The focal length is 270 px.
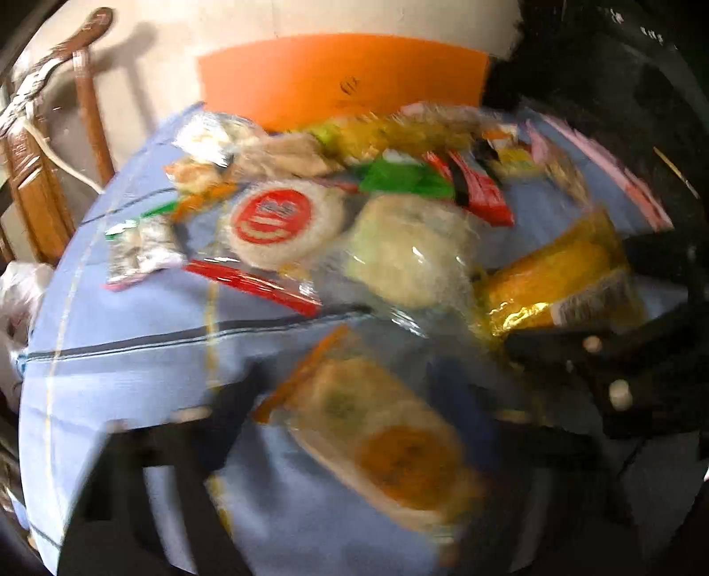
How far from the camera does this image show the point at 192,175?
17.6 cm

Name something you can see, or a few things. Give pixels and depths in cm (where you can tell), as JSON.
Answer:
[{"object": "wooden chair", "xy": [40, 177]}, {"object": "pale wrapped snack", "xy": [381, 443], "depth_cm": 8.1}, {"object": "orange board", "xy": [346, 84], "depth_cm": 22.9}]

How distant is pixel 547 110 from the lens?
0.362 m

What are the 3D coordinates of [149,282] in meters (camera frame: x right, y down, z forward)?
(-0.132, -0.007, 0.143)

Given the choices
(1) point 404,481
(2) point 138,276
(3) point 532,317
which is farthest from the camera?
(2) point 138,276

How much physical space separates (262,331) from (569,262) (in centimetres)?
15.3

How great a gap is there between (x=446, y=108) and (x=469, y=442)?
0.865ft

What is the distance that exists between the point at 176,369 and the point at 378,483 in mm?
108

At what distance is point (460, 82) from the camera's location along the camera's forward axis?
0.236m

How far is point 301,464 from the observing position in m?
0.094

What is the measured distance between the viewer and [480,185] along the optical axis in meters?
0.177

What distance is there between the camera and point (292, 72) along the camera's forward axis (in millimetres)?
205

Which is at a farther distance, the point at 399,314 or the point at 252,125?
the point at 252,125

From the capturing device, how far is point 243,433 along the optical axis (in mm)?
100

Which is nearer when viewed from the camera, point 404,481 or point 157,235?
point 404,481

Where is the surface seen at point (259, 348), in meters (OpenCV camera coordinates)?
(-0.043, 0.026, 0.122)

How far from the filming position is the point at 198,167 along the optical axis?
7.08 inches

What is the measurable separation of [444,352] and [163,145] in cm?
42.1
